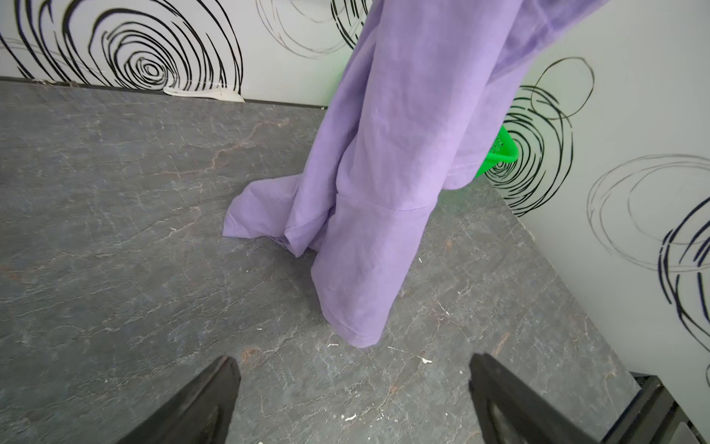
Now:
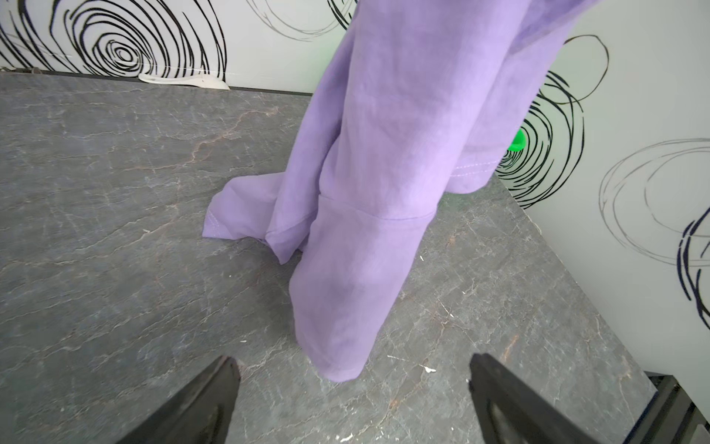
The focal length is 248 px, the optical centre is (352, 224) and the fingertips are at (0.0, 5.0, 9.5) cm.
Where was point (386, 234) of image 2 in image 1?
[400, 222]
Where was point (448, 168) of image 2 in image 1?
[445, 170]
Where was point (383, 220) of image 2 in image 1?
[398, 211]
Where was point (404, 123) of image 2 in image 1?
[413, 138]
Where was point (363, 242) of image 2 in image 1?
[382, 230]
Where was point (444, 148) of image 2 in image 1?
[443, 156]
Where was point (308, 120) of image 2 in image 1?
[324, 128]
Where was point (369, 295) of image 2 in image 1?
[387, 273]
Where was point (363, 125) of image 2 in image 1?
[378, 139]
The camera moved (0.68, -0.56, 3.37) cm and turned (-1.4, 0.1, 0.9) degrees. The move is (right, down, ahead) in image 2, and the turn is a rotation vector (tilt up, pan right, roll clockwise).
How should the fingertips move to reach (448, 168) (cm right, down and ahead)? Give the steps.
In image 1: (445, 170)
Lens distortion: small
Without the rotation = (445, 170) rotated by (1.4, -0.1, -0.9) degrees = (444, 162)
Shift in y = 162 − 168 = -6 px, too small to triangulate
Depth by eye ≈ 12.2 cm
Right of the camera ≈ 4.7 cm
Down from the camera ≈ -2.6 cm
Offset = (right, down, depth) − fingertips = (4.7, -2.6, 12.2) − (0.0, 5.0, 9.5) = (4.7, -7.6, 2.7) cm
Between the fingers? no
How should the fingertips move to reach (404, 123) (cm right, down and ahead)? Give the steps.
In image 1: (413, 138)
Lens distortion: small, but non-square pixels can throw off triangulation
Depth by eye ≈ 11.1 cm
Right of the camera ≈ 2.3 cm
Down from the camera ≈ -4.3 cm
Offset = (right, down, depth) − fingertips = (2.3, -4.3, 11.1) − (0.0, 5.0, 9.5) = (2.3, -9.3, 1.6) cm
Between the fingers? no
